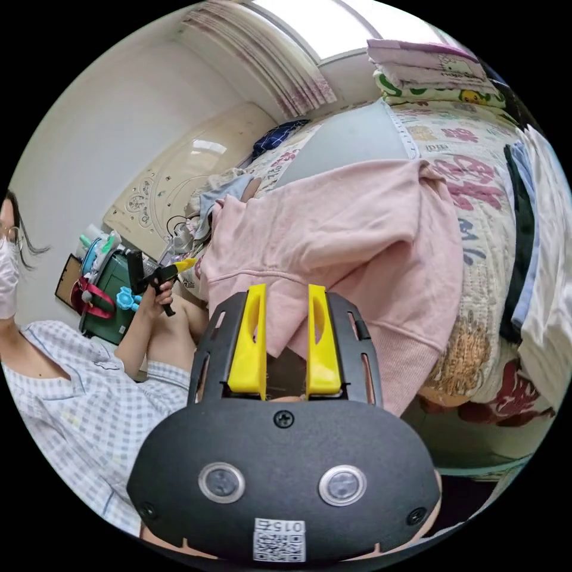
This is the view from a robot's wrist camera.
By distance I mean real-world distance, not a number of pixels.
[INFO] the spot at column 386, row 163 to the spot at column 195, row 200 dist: 1.50 m.
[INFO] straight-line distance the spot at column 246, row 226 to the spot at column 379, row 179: 0.53 m.
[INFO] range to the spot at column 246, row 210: 0.72 m.
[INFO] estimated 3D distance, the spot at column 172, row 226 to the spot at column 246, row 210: 0.88 m.
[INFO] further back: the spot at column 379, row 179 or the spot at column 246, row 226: The spot at column 246, row 226.
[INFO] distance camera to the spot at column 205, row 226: 0.92 m.
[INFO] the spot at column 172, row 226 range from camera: 1.14 m.
